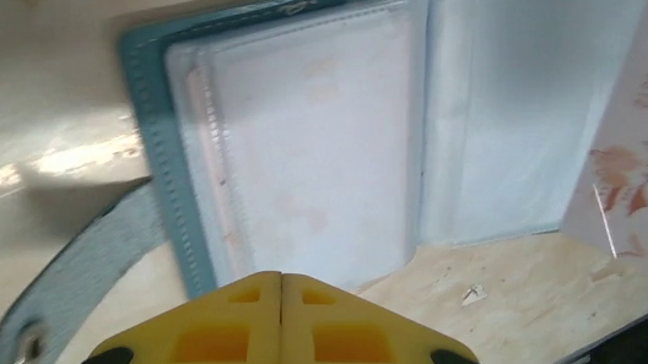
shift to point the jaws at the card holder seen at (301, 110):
0.2 in to the right / 0.8 in up
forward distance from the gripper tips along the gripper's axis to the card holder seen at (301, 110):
1.8 in
